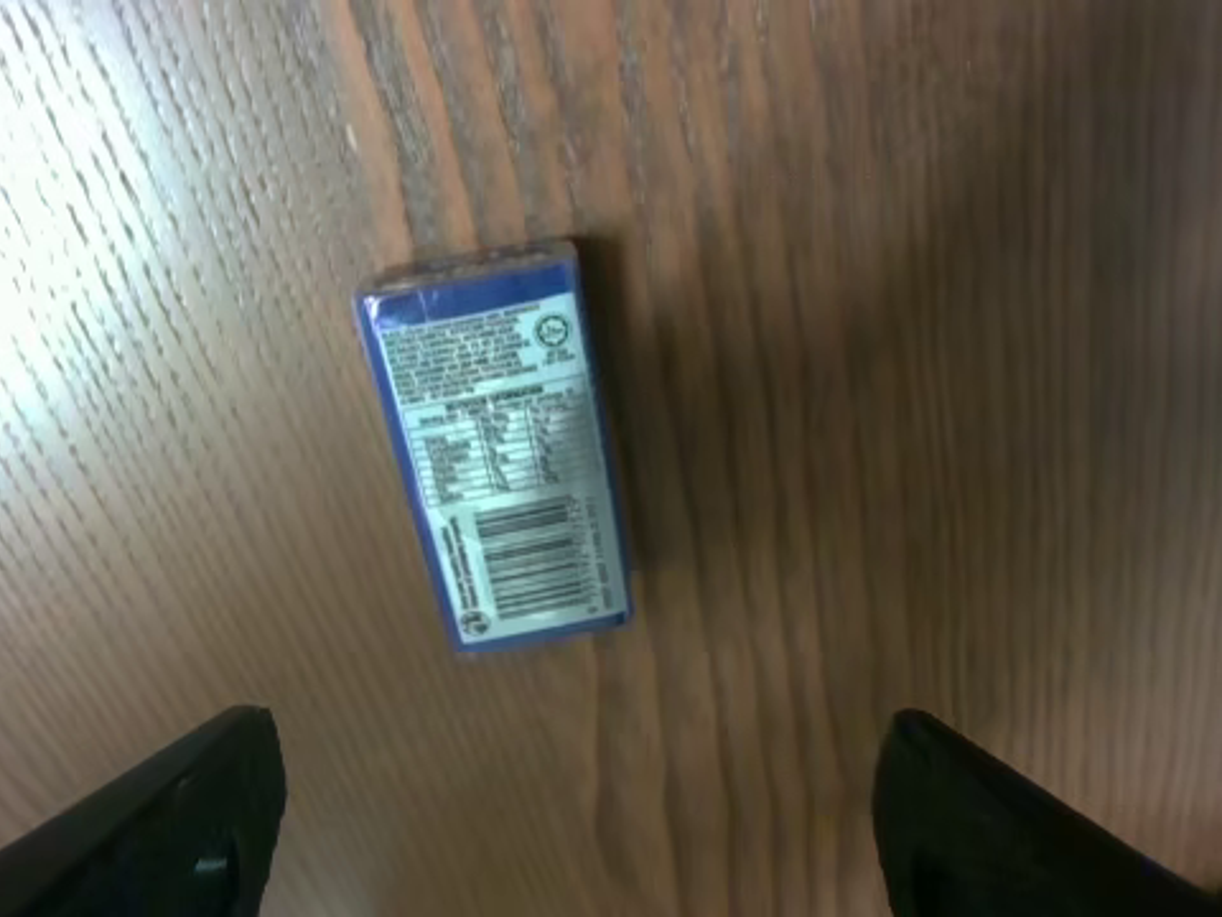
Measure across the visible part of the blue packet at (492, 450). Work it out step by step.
Actual size ≈ 3.8 cm
Edges: (401, 468), (604, 429)
Apparent size = √((604 - 401)² + (468 - 429)²) = 207 px
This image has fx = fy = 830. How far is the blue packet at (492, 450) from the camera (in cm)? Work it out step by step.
Depth = focal length × actual size / apparent size = 830 × 3.8 / 207 = 15.2 cm
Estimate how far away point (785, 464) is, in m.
0.19
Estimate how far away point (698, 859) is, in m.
0.23
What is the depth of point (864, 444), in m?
0.19
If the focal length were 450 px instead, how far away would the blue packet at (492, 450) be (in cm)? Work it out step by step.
Depth = focal length × actual size / apparent size = 450 × 3.8 / 207 = 8.3 cm
